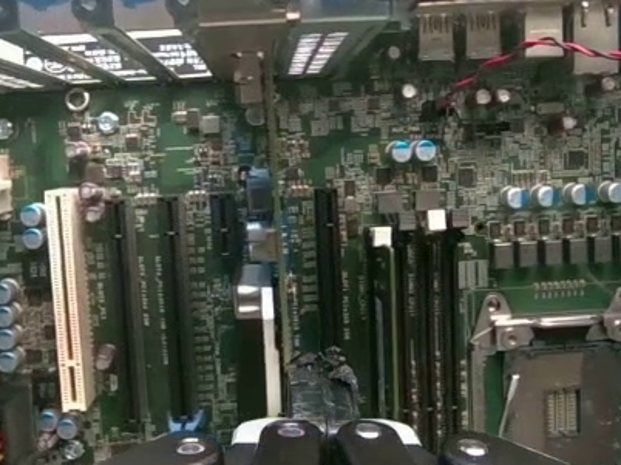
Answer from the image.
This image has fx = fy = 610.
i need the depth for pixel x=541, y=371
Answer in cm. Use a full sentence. The estimated depth of pixel x=541, y=371 from the camera is 25.8 centimeters.
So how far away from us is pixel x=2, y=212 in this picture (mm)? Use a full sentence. The range from the camera to pixel x=2, y=212 is 226 millimeters.
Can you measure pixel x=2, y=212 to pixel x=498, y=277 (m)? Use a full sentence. Measured point to point, pixel x=2, y=212 and pixel x=498, y=277 are 0.198 meters apart.
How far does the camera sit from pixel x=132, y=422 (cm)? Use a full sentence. Relative to the camera, pixel x=132, y=422 sits at a depth of 24.9 centimeters.
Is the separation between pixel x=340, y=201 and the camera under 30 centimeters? Yes
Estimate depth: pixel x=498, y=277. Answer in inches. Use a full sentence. Pixel x=498, y=277 is at a depth of 10.0 inches.
